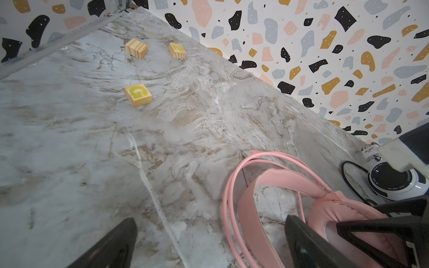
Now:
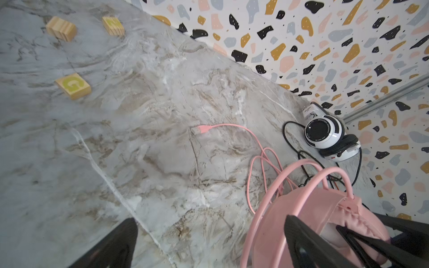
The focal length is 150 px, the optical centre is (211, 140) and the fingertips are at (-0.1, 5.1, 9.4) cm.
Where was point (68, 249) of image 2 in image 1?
out of view
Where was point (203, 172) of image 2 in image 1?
[256, 206]
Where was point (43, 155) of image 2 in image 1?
[98, 156]
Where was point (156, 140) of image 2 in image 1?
[205, 159]
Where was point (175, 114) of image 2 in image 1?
[225, 134]
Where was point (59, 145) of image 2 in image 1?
[113, 148]
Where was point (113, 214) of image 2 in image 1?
[153, 240]
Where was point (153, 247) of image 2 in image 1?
out of view
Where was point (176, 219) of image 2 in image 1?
[225, 264]
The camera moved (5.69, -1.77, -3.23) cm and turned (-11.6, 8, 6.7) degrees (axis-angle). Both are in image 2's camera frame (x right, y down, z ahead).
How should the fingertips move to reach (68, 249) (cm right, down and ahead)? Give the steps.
In image 1: out of view, so can't triangulate
Depth by eye ≈ 17.1 cm
Right of the camera ≈ -16.4 cm
Down from the camera ≈ 11.6 cm
From the fingertips = (right, down, depth) - fingertips = (-16.4, 11.6, 17.1) - (-0.1, 5.1, 9.4) = (-16.3, 6.5, 7.7) cm
Would closing now pinch that exact spot? no
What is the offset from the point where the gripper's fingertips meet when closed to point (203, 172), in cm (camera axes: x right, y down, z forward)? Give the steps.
In image 1: (256, 206)
Lens distortion: small
Without the rotation = (256, 206) rotated by (11.6, -8, -6.7) degrees = (237, 167)
Parallax in x = 237 - 203 = 34 px
Pixels from centre = 237 - 211 = 26 px
Depth = (focal length * move right - pixels from centre * move ahead) / parallax = (150 * 5.69 - 26 * (-3.23)) / 34 = (853.5 - (-83.98)) / 34 = 937.48 / 34 = 27.6 cm
Right of the camera ≈ -1.4 cm
Down from the camera ≈ 5.5 cm
From the fingertips = (right, down, depth) - fingertips = (-1.4, 5.5, 27.6) - (-0.1, 5.1, 9.4) = (-1.3, 0.4, 18.2) cm
Would closing now pinch that exact spot? no
